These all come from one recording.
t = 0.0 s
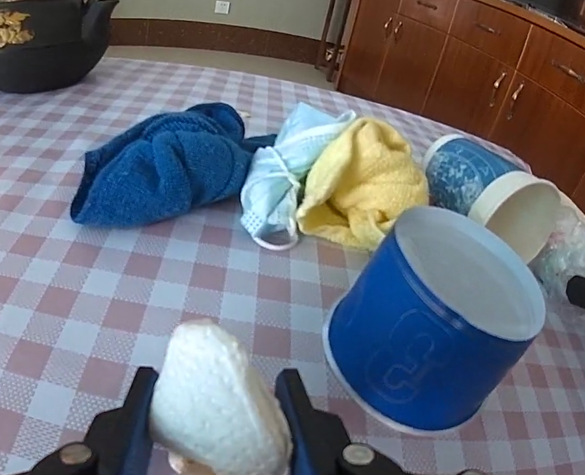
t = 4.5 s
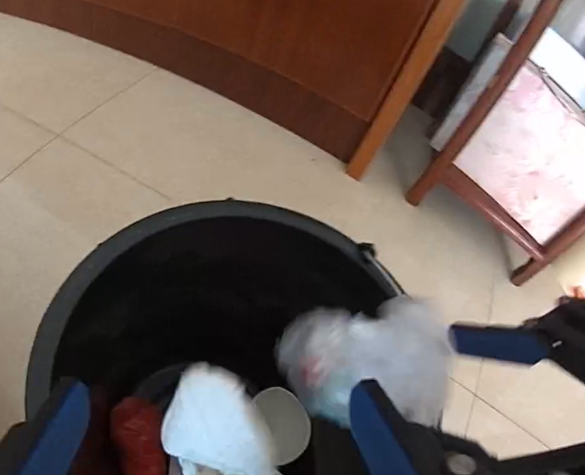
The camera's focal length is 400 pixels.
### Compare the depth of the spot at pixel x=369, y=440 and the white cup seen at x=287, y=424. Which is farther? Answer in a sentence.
As for the spot at pixel x=369, y=440 and the white cup seen at x=287, y=424, the farther away is the white cup seen at x=287, y=424.

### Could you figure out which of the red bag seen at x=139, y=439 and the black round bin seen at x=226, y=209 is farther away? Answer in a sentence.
When the red bag seen at x=139, y=439 and the black round bin seen at x=226, y=209 are compared by camera distance, the farther is the red bag.

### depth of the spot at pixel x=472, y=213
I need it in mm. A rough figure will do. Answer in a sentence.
From the viewpoint of this photo, the spot at pixel x=472, y=213 is 802 millimetres away.

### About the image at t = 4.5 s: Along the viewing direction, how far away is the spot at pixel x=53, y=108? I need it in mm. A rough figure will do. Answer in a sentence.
The spot at pixel x=53, y=108 is at a depth of 584 millimetres.

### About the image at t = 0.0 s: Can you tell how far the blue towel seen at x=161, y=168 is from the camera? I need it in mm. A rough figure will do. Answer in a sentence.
Measured from the camera, the blue towel seen at x=161, y=168 is 168 millimetres away.

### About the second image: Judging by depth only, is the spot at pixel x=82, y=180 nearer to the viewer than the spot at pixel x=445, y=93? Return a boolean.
true

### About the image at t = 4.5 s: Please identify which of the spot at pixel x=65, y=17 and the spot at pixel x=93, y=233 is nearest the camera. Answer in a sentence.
For the spot at pixel x=65, y=17 versus the spot at pixel x=93, y=233, closer to the camera is the spot at pixel x=93, y=233.

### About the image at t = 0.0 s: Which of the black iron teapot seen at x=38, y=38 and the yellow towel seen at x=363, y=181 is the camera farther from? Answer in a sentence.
As for the black iron teapot seen at x=38, y=38 and the yellow towel seen at x=363, y=181, the farther away is the black iron teapot.

